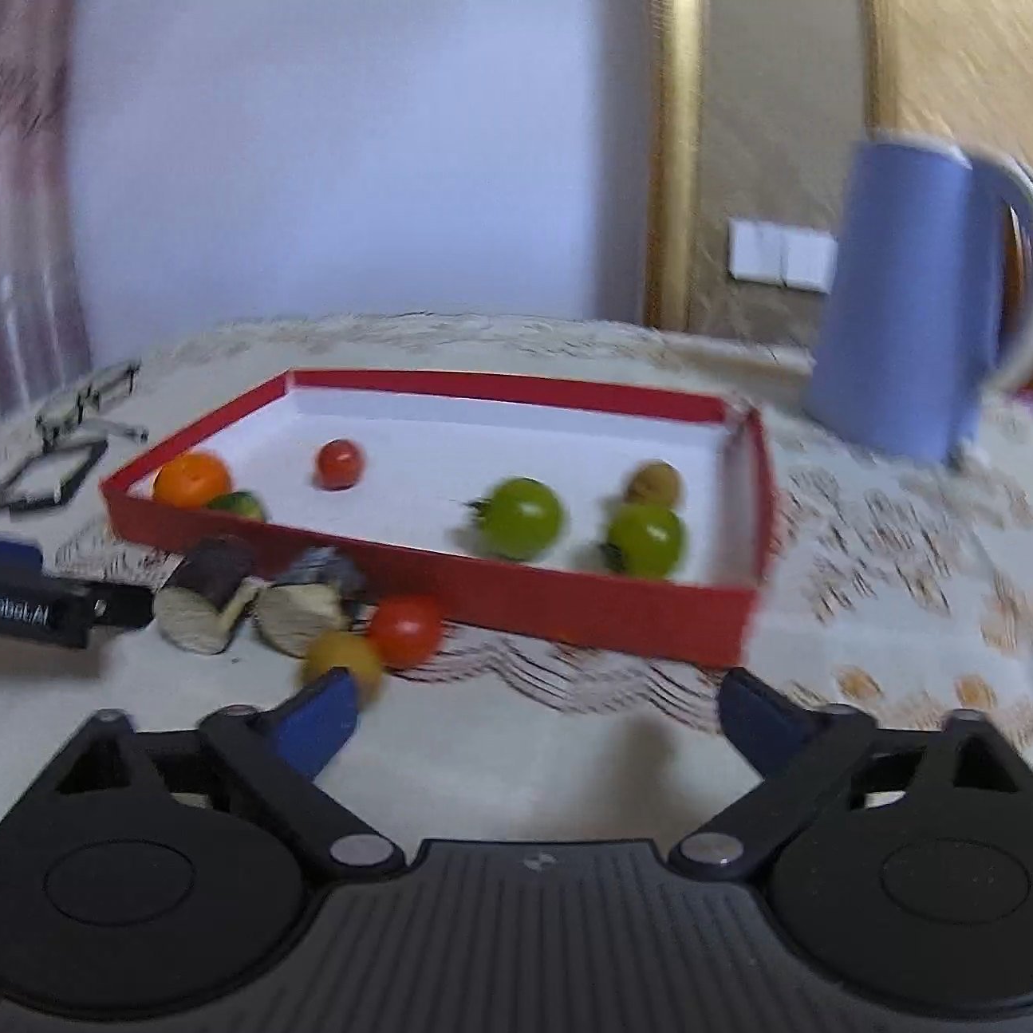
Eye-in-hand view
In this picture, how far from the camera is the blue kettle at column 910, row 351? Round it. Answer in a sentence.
Looking through the camera, the blue kettle at column 910, row 351 is about 33 cm away.
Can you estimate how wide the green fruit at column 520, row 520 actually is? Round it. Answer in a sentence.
A grasp on the green fruit at column 520, row 520 requires a jaw opening of about 3 cm.
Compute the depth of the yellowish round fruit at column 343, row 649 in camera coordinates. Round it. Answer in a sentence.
The yellowish round fruit at column 343, row 649 appears at a camera distance of 17 cm.
